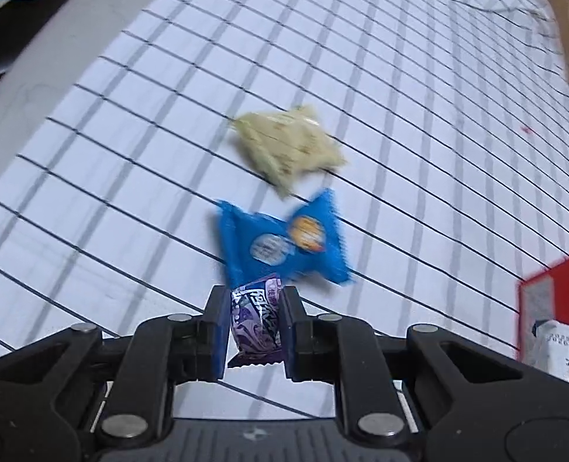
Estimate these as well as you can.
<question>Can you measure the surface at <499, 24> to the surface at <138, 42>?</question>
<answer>26.8 inches.</answer>
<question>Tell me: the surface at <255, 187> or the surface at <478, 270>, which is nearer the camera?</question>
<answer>The surface at <255, 187>.</answer>
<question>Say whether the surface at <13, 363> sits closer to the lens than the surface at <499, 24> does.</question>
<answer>Yes.</answer>
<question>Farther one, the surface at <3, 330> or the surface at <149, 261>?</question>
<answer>The surface at <149, 261>.</answer>
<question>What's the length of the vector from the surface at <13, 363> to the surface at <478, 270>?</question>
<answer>15.8 inches.</answer>
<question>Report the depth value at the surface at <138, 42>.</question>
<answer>13.4 inches.</answer>
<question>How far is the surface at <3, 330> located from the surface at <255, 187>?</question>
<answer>8.1 inches.</answer>
